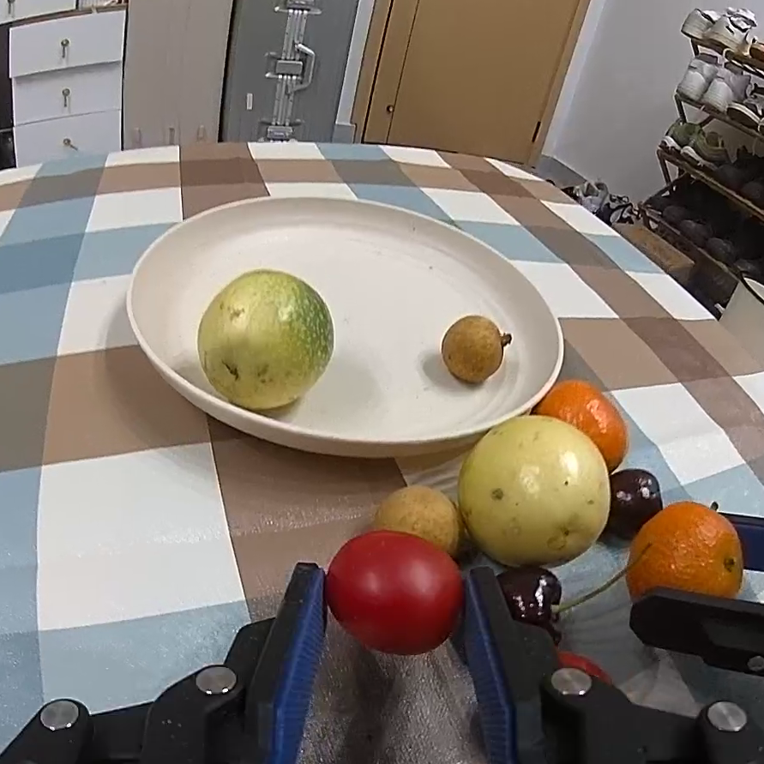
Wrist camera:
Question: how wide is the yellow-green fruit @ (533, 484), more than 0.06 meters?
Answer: Nope

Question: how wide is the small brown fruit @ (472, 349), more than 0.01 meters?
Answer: Yep

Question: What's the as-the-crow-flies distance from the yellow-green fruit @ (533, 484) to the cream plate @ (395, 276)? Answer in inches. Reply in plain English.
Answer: The 3D distance between the yellow-green fruit @ (533, 484) and the cream plate @ (395, 276) comes to 7.1 inches.

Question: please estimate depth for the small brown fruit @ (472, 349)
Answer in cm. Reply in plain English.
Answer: In this image, the depth of the small brown fruit @ (472, 349) is roughly 22.2 centimeters.

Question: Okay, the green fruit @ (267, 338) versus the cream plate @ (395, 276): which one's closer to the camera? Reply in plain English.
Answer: From the camera's viewpoint, the closer of the green fruit @ (267, 338) and the cream plate @ (395, 276) is the green fruit.

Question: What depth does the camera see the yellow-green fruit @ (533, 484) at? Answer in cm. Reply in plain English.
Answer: Seen from the camera, the yellow-green fruit @ (533, 484) lies at a depth of 14.8 centimeters.

